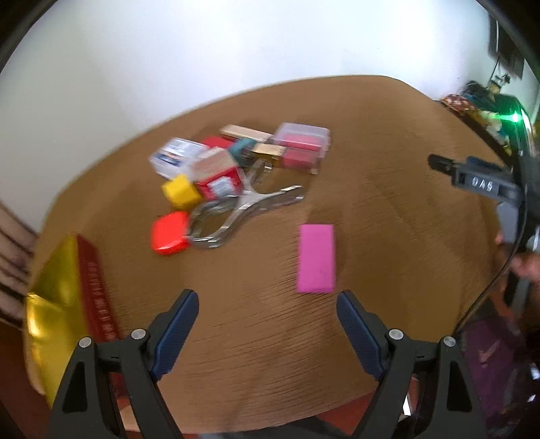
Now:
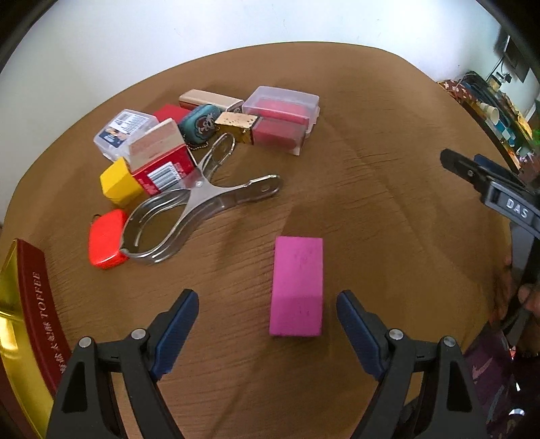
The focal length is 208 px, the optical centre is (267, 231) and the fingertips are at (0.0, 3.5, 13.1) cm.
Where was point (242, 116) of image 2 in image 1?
[273, 146]
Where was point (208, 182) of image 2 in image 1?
[252, 191]
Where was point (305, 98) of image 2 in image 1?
[319, 131]
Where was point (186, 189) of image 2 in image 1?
[235, 197]
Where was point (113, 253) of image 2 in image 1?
[174, 243]
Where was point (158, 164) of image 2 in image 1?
[216, 179]
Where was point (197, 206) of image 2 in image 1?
[244, 208]
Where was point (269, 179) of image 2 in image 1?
[295, 188]
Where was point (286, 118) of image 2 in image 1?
[304, 147]
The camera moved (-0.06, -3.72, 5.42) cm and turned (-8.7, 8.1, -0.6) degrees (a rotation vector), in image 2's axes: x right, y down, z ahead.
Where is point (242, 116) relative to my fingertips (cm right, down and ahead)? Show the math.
Match in image 1: (273, 146)
Lens distortion: too large to triangulate
Depth ≈ 17.3 cm
Right of the camera ≈ -2.3 cm
Down from the camera ≈ -10.8 cm
From the fingertips = (right, down, depth) − fingertips = (-2.3, -10.8, 17.3) − (0.0, 3.5, 13.1) = (-2.3, -14.3, 4.2) cm
Between the fingers? no
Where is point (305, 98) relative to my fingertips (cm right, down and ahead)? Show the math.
Match in image 1: (319, 131)
Lens distortion: too large to triangulate
Depth ≈ 17.8 cm
Right of the camera ≈ 3.9 cm
Down from the camera ≈ -13.5 cm
From the fingertips = (right, down, depth) − fingertips = (3.9, -13.5, 17.8) − (0.0, 3.5, 13.1) = (3.9, -17.0, 4.7) cm
Between the fingers? no
